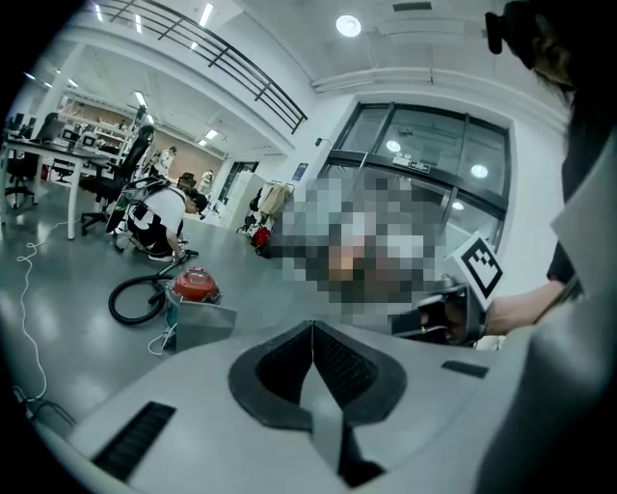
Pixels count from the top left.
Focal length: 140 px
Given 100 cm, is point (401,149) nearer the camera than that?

No.

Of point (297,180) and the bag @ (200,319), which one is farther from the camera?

point (297,180)

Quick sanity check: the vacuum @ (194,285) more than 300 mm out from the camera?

Yes.

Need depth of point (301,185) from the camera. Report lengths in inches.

119.3

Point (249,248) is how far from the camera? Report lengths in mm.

2850

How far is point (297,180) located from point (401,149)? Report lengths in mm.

2294

